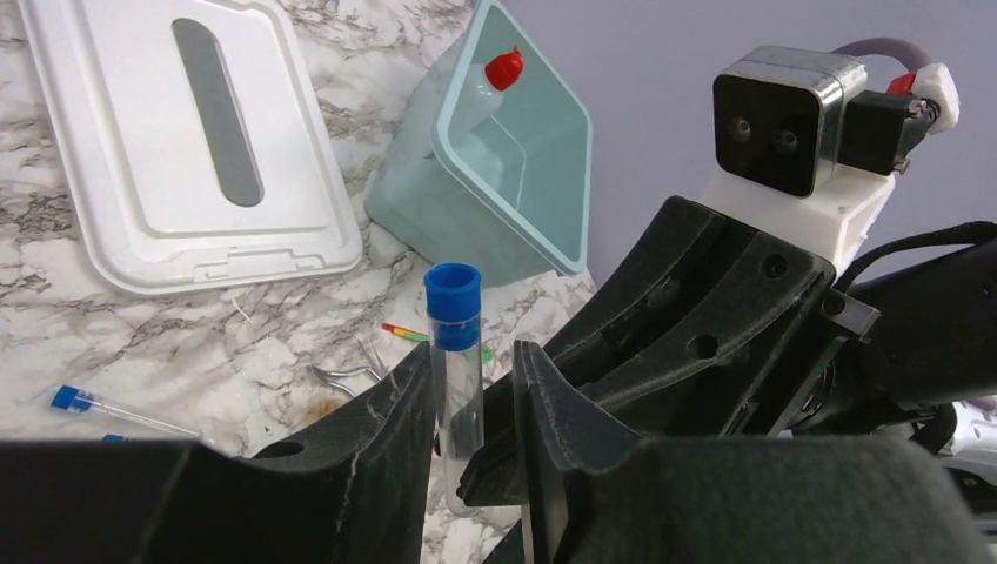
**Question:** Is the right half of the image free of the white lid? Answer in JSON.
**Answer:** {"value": "yes"}

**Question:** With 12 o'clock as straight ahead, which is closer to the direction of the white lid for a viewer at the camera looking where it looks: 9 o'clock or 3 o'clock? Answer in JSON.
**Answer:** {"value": "9 o'clock"}

